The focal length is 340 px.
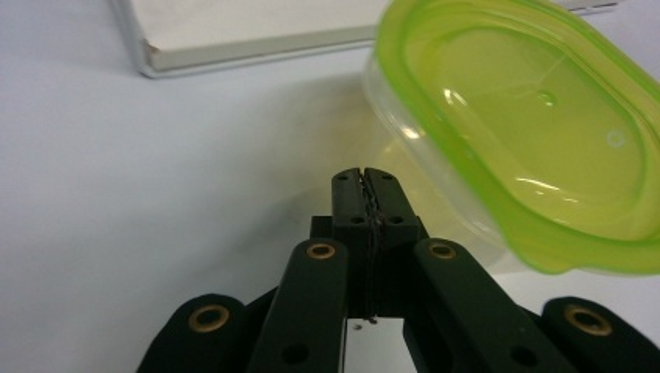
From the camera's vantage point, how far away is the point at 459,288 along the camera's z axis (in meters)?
0.06

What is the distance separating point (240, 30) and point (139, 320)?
120 millimetres

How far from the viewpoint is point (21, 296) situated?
3.64 inches

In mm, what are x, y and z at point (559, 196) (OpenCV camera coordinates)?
(113, 5, 166)

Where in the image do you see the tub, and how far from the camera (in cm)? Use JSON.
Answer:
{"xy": [528, 140], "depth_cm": 17.9}

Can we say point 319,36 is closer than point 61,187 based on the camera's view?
No

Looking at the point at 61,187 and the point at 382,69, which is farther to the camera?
the point at 382,69

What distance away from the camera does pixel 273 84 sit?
0.15 metres

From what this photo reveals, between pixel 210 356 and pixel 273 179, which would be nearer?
pixel 210 356

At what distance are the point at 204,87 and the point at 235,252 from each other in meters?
0.07

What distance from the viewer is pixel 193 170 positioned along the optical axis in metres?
0.12

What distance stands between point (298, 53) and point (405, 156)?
0.07m

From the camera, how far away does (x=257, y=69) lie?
0.16 m

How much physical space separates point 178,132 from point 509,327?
4.87 inches

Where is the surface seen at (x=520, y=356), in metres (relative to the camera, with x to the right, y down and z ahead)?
(0.028, 0.025, 0.049)

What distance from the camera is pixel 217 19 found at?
14.6cm

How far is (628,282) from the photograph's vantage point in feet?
0.48

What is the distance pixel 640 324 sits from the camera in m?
0.13
